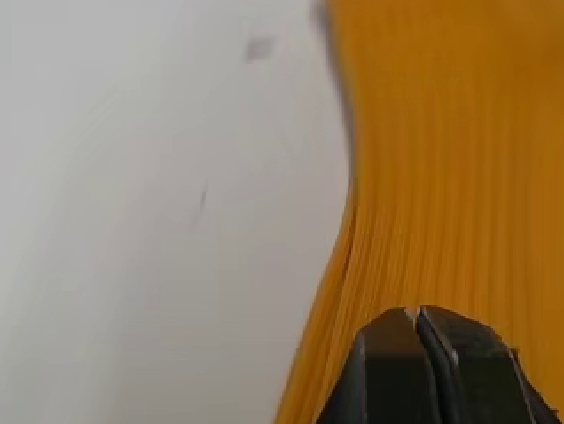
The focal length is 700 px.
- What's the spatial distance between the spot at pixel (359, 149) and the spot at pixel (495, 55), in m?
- It comes to 0.036 metres.
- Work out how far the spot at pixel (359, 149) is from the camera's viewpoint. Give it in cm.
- That's 14.5 centimetres.
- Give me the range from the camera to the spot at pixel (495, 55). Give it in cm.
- It's roughly 14.8 centimetres from the lens.
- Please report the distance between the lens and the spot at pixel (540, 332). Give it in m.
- Somewhere near 0.109 metres.
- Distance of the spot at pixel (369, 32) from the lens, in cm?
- I'd say 15.5 centimetres.
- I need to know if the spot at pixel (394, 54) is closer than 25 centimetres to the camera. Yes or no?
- yes
